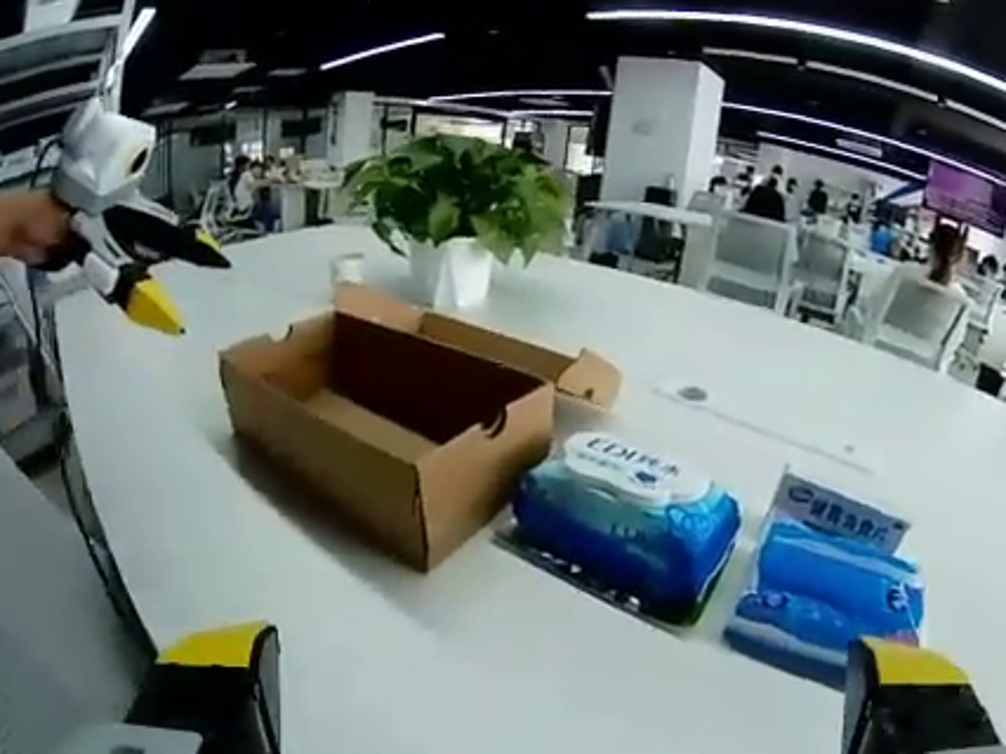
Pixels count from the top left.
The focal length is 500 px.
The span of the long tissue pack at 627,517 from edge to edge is 9.9 cm.
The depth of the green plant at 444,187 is 70.2 cm.
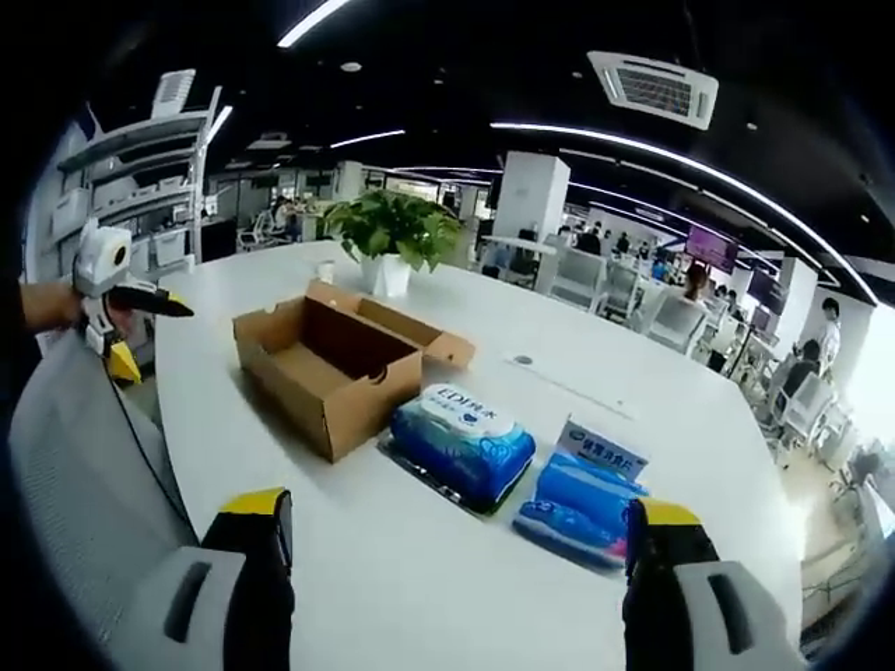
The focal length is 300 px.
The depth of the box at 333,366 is 45.7 cm.
